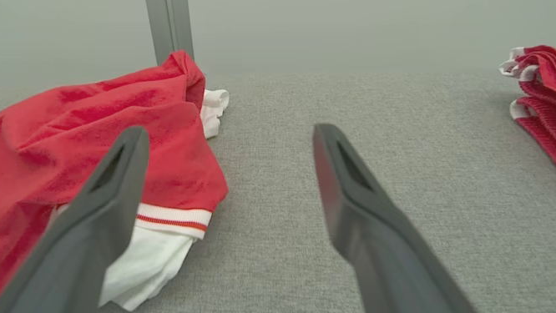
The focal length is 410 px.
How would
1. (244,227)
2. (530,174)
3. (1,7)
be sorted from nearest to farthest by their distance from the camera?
(244,227) < (530,174) < (1,7)

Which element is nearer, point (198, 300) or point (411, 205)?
point (198, 300)

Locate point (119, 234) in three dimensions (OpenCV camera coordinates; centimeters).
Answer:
(-3.3, 1.6, 8.5)

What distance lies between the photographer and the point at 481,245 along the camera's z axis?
0.271 m

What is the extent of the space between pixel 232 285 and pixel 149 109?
0.372ft

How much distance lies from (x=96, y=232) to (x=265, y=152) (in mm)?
263

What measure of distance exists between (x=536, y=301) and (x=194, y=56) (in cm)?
65.9

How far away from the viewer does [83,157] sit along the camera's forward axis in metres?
0.211

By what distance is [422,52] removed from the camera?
78.3 centimetres

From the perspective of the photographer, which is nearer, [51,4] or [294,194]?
[294,194]

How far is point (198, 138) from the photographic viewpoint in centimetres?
26.6

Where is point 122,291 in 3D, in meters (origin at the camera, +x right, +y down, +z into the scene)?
(-0.080, 0.070, 0.212)

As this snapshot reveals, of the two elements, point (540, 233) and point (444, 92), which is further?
point (444, 92)

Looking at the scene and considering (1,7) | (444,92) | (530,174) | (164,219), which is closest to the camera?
(164,219)

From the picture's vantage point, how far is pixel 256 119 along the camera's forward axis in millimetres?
379

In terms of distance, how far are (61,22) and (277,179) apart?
647 millimetres

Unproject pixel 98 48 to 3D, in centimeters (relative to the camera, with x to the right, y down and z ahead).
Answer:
(-35.4, -21.0, 75.6)

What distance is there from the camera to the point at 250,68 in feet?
2.591

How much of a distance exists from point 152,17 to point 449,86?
529 millimetres

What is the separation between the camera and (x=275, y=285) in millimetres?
242

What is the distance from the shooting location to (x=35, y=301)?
61 millimetres

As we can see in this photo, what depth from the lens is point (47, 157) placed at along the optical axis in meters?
0.207
